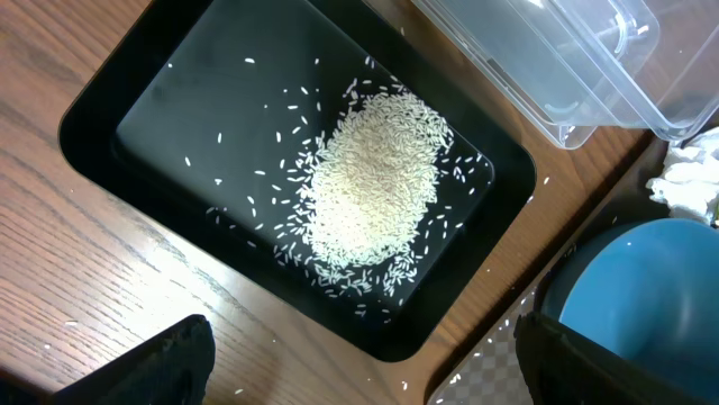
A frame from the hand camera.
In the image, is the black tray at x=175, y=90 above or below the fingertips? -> In the image, the black tray at x=175, y=90 is above the fingertips.
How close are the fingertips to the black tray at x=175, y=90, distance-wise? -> approx 22.5 centimeters
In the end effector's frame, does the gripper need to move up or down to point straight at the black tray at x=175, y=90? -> In the gripper frame, the vertical direction toward the black tray at x=175, y=90 is up.
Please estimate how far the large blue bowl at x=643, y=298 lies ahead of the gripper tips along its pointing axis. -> Around 20.3 centimeters forward.
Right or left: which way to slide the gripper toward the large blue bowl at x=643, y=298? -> Confirmed: right.
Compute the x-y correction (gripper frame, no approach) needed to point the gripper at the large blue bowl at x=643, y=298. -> The gripper should go 27.2 centimeters right and 16.4 centimeters down.
